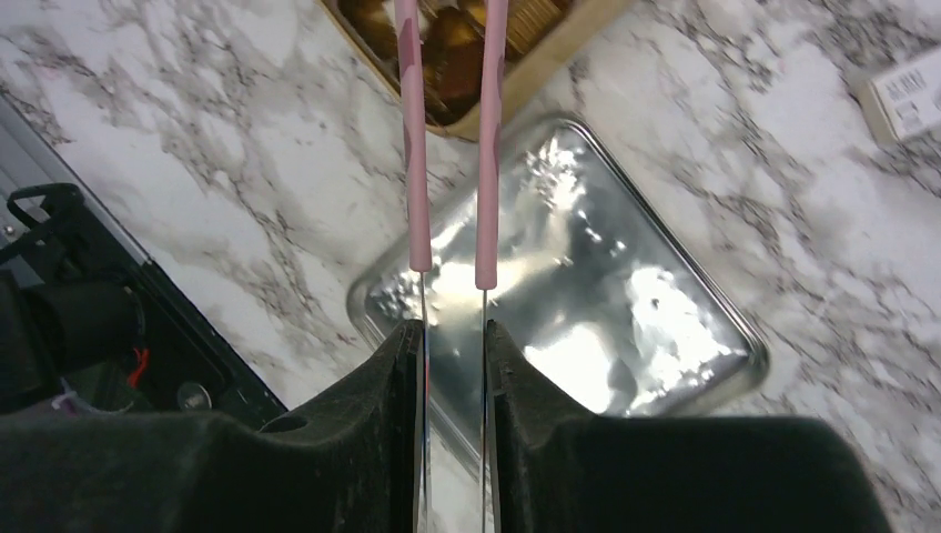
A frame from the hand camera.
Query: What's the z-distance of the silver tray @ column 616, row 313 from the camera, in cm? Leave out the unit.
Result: 27.4
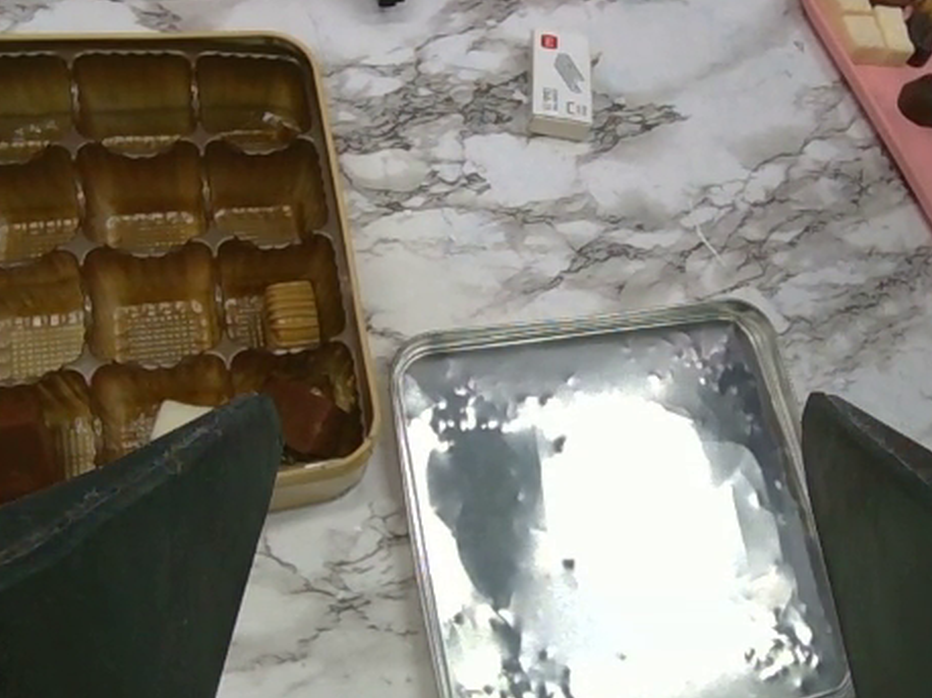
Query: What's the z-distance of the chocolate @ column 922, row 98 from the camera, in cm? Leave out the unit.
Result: 51.5
